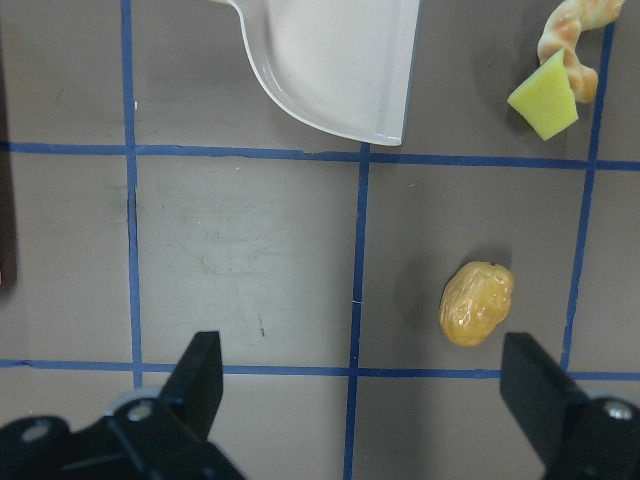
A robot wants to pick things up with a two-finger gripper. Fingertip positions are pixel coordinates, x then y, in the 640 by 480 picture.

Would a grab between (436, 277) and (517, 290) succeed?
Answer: Yes

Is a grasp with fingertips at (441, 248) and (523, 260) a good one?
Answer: No

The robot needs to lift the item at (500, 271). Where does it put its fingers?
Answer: [[446, 267], [497, 331]]

